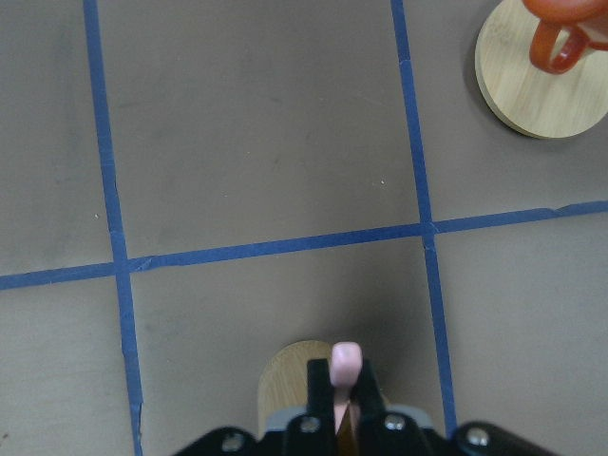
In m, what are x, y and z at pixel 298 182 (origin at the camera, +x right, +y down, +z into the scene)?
(-0.006, -0.035, 0.343)

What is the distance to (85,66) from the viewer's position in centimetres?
32.6

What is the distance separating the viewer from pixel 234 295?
0.34 meters

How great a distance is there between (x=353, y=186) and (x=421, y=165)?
5.8 cm

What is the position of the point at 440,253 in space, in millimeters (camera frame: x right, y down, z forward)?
(108, 20, 355)

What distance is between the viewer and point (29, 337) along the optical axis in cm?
31.7

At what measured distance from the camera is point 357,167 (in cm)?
34.9

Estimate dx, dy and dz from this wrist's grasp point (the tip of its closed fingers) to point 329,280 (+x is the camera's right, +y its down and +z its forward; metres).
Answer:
(0.006, -0.017, 0.184)

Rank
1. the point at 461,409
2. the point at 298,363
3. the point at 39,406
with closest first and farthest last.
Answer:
the point at 298,363 < the point at 39,406 < the point at 461,409

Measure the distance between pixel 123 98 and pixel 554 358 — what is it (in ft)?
1.31

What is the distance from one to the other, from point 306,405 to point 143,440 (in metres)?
0.25

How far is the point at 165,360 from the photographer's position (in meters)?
0.33

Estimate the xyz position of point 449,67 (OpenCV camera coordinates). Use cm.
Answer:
(11.7, -13.0, 36.0)

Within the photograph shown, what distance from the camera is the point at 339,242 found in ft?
1.13

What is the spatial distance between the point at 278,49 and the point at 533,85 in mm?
206

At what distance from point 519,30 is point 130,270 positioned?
357 mm

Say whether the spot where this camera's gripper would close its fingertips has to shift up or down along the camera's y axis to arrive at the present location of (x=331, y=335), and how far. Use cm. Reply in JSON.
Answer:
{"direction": "down", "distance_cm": 2.6}

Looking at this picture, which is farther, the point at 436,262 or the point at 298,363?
the point at 436,262

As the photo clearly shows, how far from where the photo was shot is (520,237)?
0.36 m

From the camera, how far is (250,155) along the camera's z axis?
33.9 cm

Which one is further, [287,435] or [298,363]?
[298,363]

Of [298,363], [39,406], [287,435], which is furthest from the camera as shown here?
[39,406]

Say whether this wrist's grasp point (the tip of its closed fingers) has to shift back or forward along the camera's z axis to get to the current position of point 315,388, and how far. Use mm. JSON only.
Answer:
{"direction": "back", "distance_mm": 23}

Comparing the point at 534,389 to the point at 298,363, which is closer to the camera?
the point at 298,363

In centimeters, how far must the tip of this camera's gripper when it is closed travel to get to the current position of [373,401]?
3.5

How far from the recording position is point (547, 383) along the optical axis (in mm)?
363

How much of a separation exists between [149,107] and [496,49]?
27.5cm
